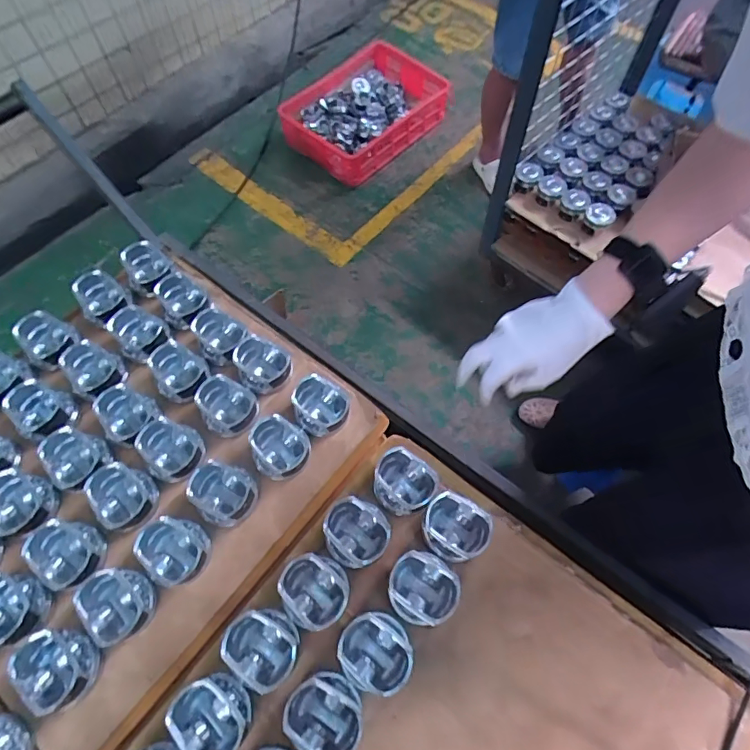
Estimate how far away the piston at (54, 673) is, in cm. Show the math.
Endpoints: (16, 692), (92, 641)
Real size ≈ 9.8 cm
Size in the image = √((92 − 16)² + (692 − 641)²) = 92 px
Focal length ≈ 480 px
Distance = focal length × real size ÷ size in the image = 480 × 9.8 ÷ 92 = 51.1 cm
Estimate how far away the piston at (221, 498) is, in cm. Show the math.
Endpoints: (200, 465), (245, 517)
Real size ≈ 8.6 cm
Size in the image = √((245 − 200)² + (517 − 465)²) = 69 px
Distance = focal length × real size ÷ size in the image = 480 × 8.6 ÷ 69 = 59.8 cm
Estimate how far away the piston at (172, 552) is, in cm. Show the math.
Endpoints: (132, 551), (209, 551)
Real size ≈ 9.1 cm
Size in the image = 209 − 132 = 77 px
Distance = focal length × real size ÷ size in the image = 480 × 9.1 ÷ 77 = 56.7 cm
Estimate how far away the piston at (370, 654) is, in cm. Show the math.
Endpoints: (374, 611), (374, 695)
Real size ≈ 8.9 cm
Size in the image = 695 − 611 = 84 px
Distance = focal length × real size ÷ size in the image = 480 × 8.9 ÷ 84 = 50.9 cm
